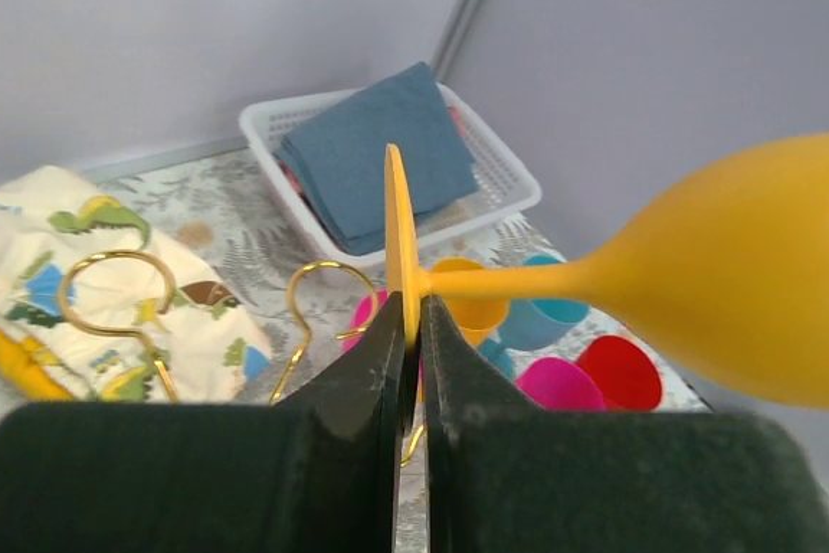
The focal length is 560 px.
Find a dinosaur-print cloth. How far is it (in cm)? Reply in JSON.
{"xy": [33, 228], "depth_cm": 53.0}
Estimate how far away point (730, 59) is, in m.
0.67
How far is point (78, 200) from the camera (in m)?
0.57
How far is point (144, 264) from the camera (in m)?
0.56
